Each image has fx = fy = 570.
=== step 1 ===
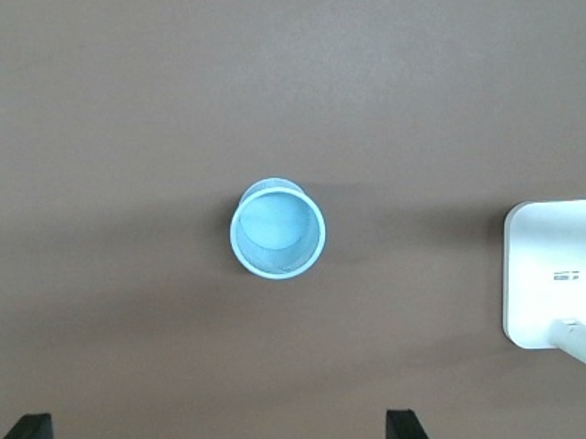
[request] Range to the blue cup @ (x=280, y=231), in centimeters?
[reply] I'd say 62.2 cm.
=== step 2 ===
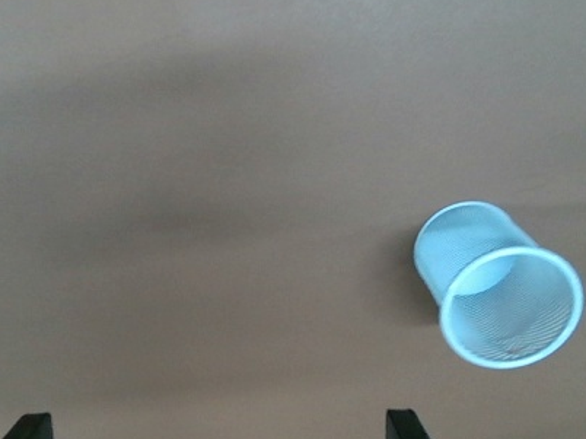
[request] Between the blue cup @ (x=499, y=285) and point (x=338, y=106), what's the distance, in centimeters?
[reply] Around 19.1 cm.
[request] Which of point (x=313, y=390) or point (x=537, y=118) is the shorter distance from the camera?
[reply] Point (x=537, y=118) sits closer.
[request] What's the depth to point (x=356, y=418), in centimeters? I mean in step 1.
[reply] It's roughly 67.2 cm from the lens.
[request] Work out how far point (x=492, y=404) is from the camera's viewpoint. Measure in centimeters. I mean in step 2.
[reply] 51.2 cm, roughly.
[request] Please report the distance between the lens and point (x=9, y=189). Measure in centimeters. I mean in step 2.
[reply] About 43.9 cm from the camera.
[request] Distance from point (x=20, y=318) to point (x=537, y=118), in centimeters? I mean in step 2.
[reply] Best guess: 45.1 cm.
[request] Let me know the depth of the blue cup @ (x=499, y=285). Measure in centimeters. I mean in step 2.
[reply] The depth is 45.9 cm.
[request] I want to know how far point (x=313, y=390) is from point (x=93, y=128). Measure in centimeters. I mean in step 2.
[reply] Somewhere around 29.2 cm.
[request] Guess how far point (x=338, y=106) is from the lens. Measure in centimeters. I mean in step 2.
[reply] It's roughly 42.0 cm from the lens.
